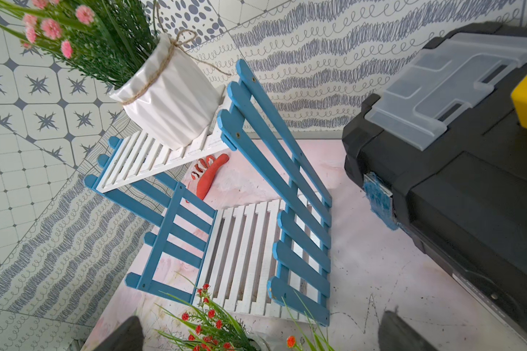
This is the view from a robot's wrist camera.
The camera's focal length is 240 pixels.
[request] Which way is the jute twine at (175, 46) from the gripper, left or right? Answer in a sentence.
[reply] Aligning the TCP with the jute twine at (175, 46) requires a shift to the left.
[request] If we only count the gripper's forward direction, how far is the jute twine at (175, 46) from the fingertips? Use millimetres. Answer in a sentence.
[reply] The along-axis distance from the fingertips to the jute twine at (175, 46) works out to 217 millimetres.
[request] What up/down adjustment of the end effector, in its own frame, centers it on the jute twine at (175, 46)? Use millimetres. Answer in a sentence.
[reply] For the arm to point straight at the jute twine at (175, 46), its up/down shift in the end effector's frame is 99 millimetres up.
